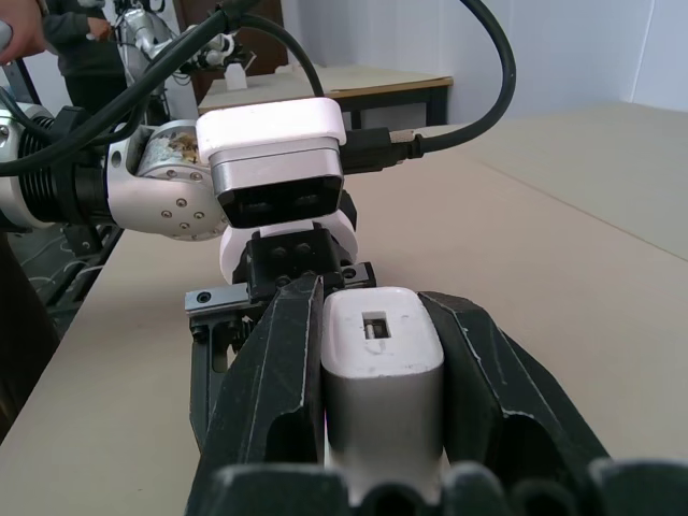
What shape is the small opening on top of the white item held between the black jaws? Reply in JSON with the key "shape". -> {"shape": "rectangular"}
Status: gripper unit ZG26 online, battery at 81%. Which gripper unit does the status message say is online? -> Unit ZG26
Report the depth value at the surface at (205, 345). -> Roughly 16.2 cm.
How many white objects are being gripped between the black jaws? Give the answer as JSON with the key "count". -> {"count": 1}
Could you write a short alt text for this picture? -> A black robotic gripper holds a small white block-like device over a beige table, with another robot arm behind it.
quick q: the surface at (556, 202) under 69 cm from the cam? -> Yes.
